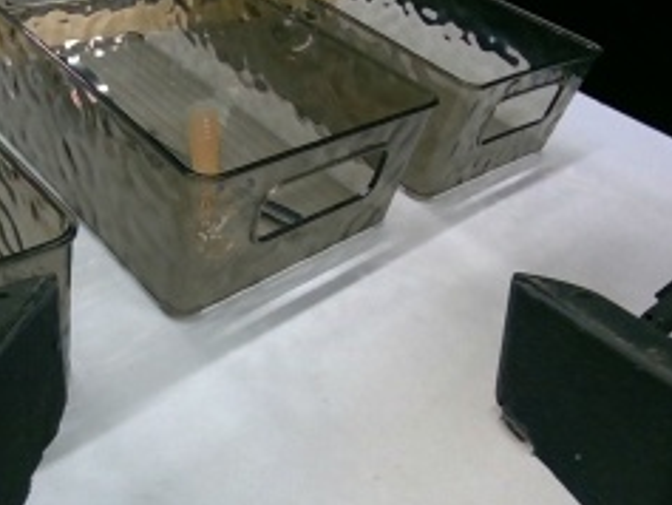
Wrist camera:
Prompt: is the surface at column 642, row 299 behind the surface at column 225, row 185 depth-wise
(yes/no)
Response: Yes.

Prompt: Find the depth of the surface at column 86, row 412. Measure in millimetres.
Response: 215 mm.

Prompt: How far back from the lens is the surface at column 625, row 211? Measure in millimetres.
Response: 441 mm.

